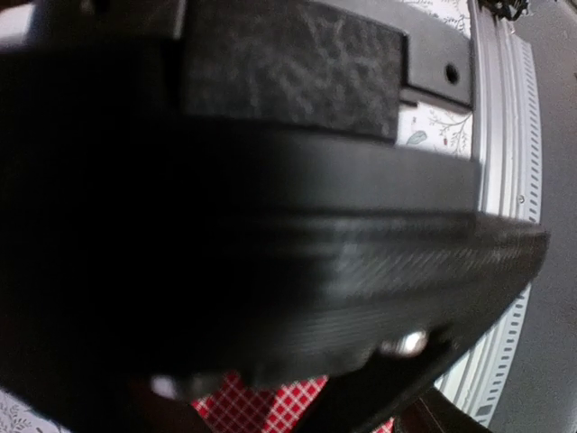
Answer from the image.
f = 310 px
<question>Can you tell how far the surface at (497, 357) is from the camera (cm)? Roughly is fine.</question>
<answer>28 cm</answer>
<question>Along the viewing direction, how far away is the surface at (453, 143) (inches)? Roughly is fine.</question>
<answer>11 in</answer>
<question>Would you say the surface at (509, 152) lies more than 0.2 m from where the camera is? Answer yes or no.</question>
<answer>yes</answer>
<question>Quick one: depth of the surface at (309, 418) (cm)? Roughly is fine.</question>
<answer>6 cm</answer>
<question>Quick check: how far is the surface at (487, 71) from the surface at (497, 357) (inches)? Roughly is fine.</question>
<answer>14 in</answer>
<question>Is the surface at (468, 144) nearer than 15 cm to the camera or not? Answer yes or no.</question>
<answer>no</answer>
